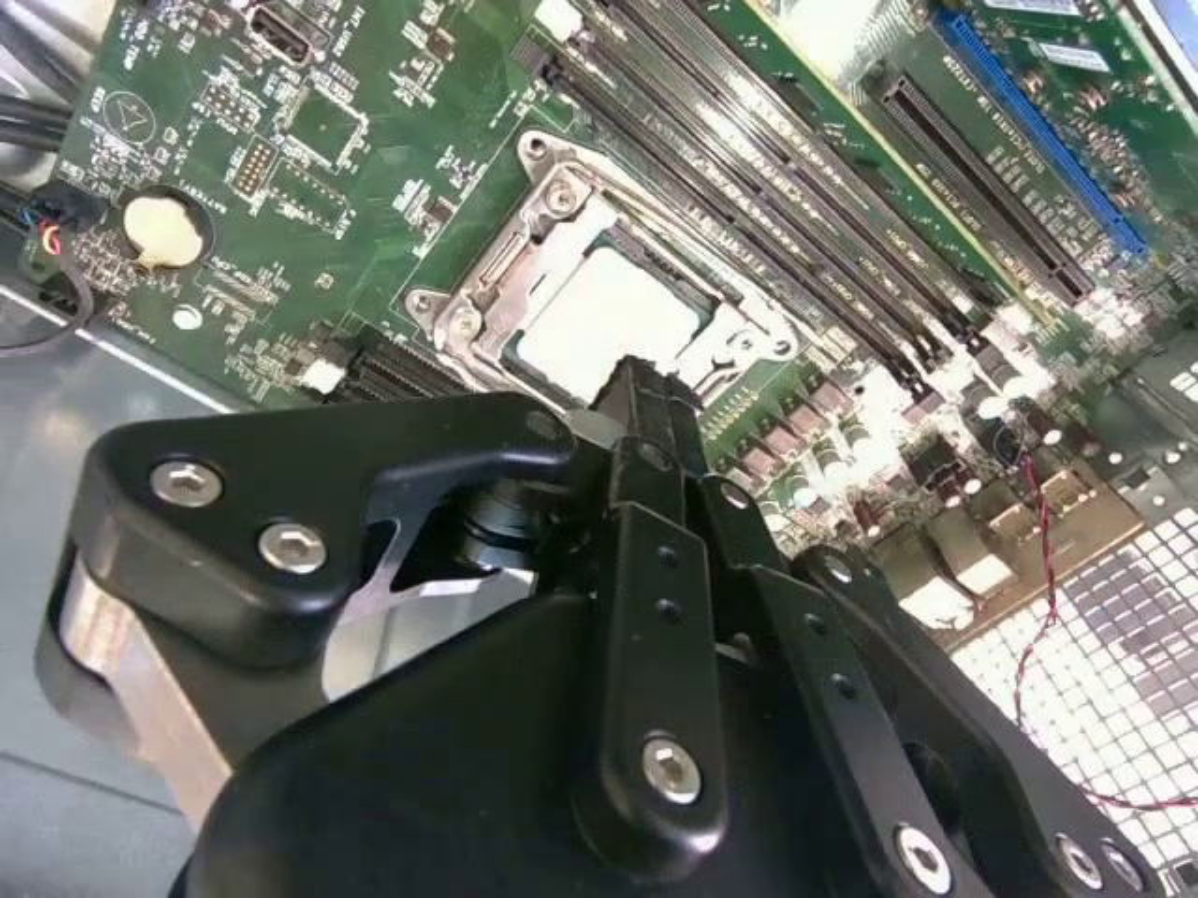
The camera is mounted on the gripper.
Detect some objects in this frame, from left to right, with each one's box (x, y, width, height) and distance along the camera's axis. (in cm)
- black cable: [0, 239, 97, 122], 20.2 cm
- red wire: [39, 221, 23, 35], 18.3 cm
- green motherboard: [56, 0, 1142, 548], 20.8 cm

